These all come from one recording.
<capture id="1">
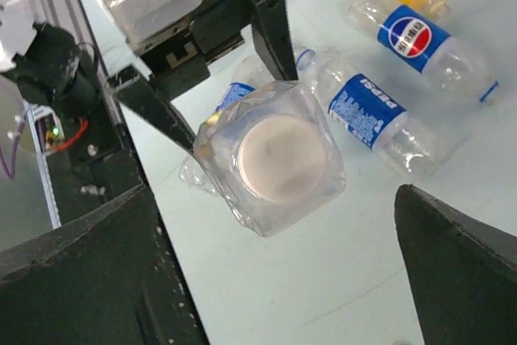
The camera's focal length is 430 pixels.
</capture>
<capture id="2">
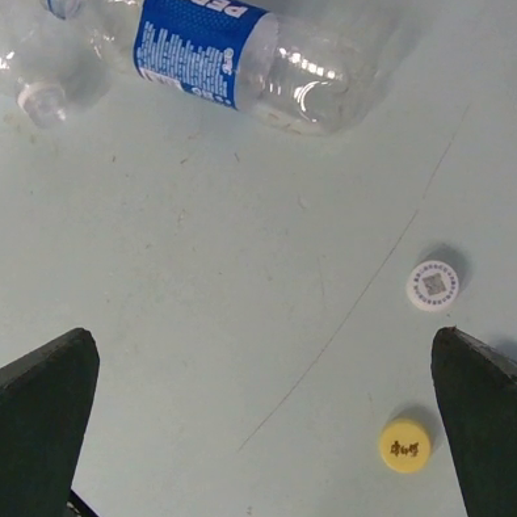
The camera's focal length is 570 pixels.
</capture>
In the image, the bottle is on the left.
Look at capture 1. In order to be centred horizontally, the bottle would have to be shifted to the left.
